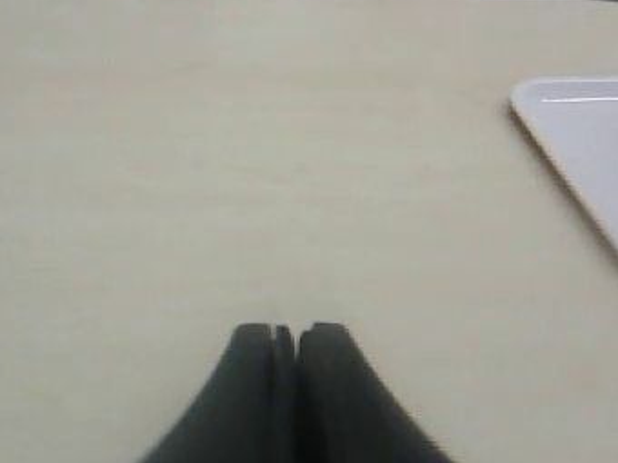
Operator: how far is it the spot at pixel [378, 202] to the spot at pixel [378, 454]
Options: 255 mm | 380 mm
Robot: 380 mm
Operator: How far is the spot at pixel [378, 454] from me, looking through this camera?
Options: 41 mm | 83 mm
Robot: 83 mm
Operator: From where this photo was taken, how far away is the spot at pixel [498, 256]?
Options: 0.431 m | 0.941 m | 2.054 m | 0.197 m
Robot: 0.431 m
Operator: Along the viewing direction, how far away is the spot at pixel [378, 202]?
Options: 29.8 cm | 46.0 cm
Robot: 46.0 cm
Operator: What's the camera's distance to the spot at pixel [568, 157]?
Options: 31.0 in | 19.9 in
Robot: 19.9 in
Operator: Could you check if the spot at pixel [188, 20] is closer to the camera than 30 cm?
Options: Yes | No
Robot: No
